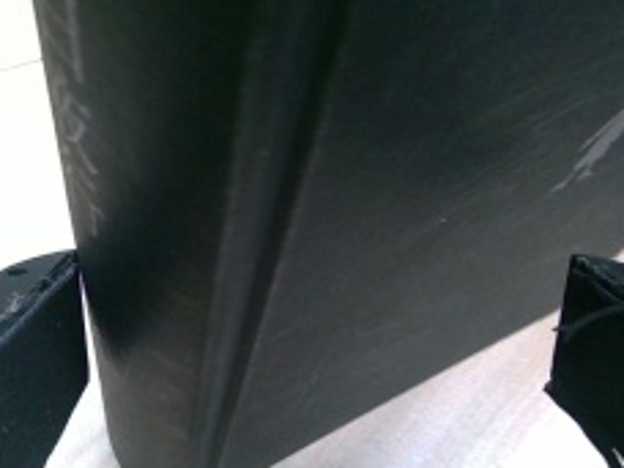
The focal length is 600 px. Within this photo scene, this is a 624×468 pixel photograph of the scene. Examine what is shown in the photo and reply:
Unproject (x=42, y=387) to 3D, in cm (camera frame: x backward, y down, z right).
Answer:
(-8.0, 2.2, -3.8)

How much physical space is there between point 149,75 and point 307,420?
10.9 centimetres

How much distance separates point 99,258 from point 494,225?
6.1 cm

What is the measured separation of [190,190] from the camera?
0.180ft

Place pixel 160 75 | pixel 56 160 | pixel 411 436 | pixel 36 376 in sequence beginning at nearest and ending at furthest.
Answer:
pixel 160 75 → pixel 36 376 → pixel 411 436 → pixel 56 160

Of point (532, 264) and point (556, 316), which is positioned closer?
point (532, 264)

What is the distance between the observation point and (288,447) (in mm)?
149

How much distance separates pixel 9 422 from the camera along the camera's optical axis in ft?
0.234

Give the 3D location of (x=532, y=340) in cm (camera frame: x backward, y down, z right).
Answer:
(-20.2, 3.6, 7.3)

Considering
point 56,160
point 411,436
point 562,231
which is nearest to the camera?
point 562,231

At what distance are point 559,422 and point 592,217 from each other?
0.069 metres

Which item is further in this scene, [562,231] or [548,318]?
[548,318]

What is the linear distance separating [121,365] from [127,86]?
2.03 inches

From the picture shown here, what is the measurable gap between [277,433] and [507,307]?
0.254 feet

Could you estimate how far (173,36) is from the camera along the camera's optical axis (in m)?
0.045

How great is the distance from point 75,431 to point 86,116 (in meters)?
0.122

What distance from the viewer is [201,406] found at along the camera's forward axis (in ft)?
0.270

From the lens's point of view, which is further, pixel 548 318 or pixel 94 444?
pixel 548 318

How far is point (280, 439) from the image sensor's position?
13.8cm

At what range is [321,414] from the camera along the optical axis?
142mm

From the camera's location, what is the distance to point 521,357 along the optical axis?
19.7 centimetres

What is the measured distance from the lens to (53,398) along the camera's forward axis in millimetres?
84

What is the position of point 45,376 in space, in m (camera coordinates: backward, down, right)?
(-0.081, 0.020, -0.038)
